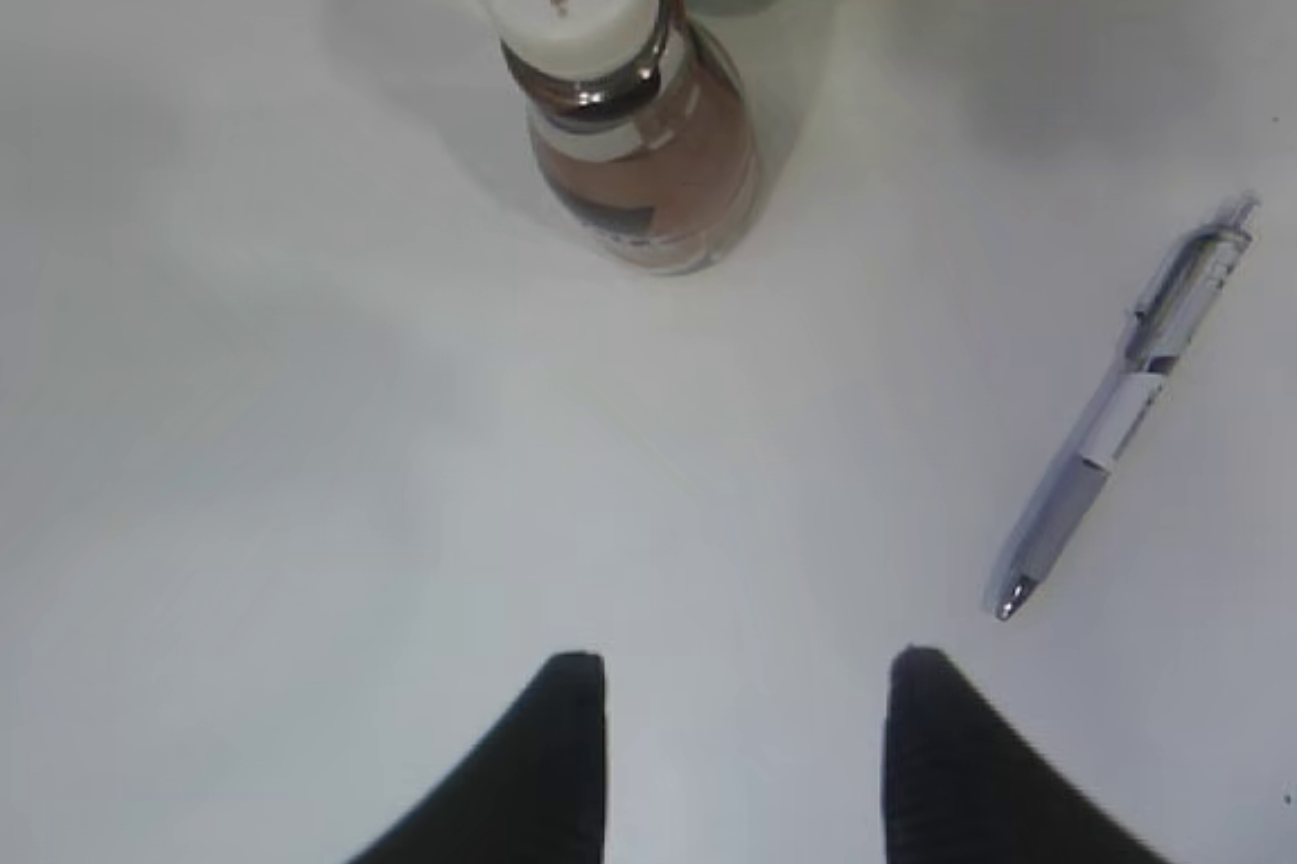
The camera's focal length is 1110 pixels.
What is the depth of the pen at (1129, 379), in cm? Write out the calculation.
True span ~ 14.8 cm
Endpoints: (992, 606), (1240, 197)
Span in the image = sqrt((1240 - 992)**2 + (606 - 197)**2) = 478 px
Distance = focal length * true span / span in the image = 1110 * 14.8 / 478 = 34.4 cm
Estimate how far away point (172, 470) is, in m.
0.376
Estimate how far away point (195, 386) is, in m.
0.376
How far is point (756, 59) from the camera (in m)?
0.360
